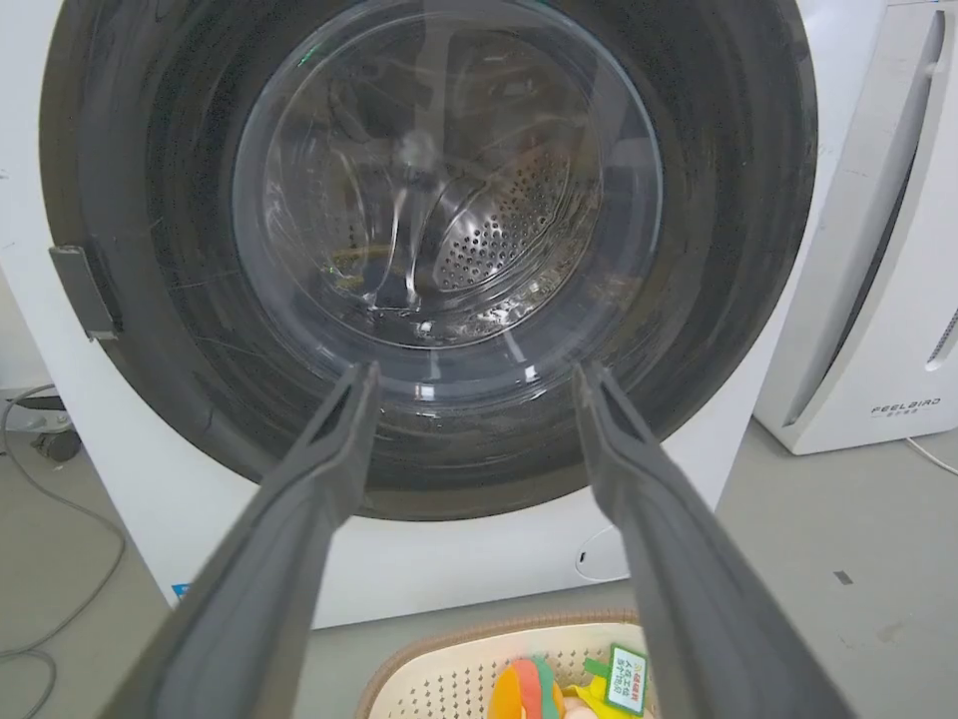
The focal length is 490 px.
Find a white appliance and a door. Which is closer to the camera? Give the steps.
White appliance: pixel (951, 249), depth ≈ 63.2 cm
Door: pixel (730, 200), depth ≈ 34.3 cm
Depths: 34.3 < 63.2
Closer: door
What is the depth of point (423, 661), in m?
0.422
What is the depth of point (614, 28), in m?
0.307
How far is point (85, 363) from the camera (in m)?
0.351
